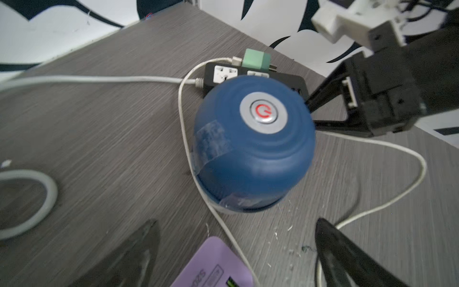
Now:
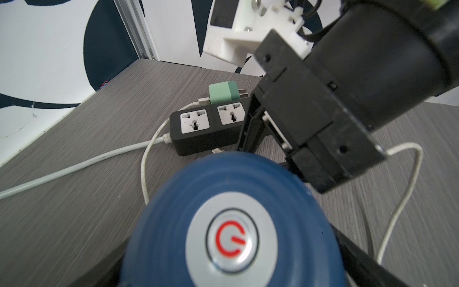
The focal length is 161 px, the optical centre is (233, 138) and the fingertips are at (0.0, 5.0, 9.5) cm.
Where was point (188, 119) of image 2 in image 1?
[220, 72]
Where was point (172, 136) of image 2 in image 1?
[205, 82]
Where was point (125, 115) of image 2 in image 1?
[164, 50]
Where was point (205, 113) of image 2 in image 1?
[236, 72]
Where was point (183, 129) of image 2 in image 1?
[215, 79]
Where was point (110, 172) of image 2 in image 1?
[146, 93]
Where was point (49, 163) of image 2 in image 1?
[98, 68]
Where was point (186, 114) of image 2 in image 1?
[220, 67]
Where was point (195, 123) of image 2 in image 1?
[226, 78]
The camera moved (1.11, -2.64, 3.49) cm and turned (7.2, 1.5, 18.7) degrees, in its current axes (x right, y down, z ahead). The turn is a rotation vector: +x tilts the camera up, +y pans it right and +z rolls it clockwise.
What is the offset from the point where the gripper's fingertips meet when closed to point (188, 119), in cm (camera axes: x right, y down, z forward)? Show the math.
Same point in image 1: (220, 72)
Lens distortion: small, but non-square pixels can throw off triangulation
Depth ≈ 20.6 cm
Right of the camera ≈ -5.9 cm
Down from the camera ≈ -2.3 cm
From the fingertips = (right, down, depth) - fingertips = (-5.9, -2.3, 20.6) - (0.0, 5.0, 9.5) = (-5.9, -7.3, 11.1) cm
If I closed now, would that point be between the fingertips? no
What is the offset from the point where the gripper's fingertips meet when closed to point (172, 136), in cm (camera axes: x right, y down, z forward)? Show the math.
Same point in image 1: (205, 82)
Lens distortion: small, but non-square pixels can throw off triangulation
Depth ≈ 19.0 cm
Right of the camera = (x - centre x) · depth / focal length = (172 - 233) · 19.0 / 161 = -7.2 cm
Down from the camera = (y - centre y) · depth / focal length = (136 - 138) · 19.0 / 161 = -0.2 cm
From the fingertips = (right, down, depth) - fingertips = (-7.2, -0.2, 19.0) - (0.0, 5.0, 9.5) = (-7.2, -5.2, 9.5) cm
If I closed now, would that point be between the fingertips? no
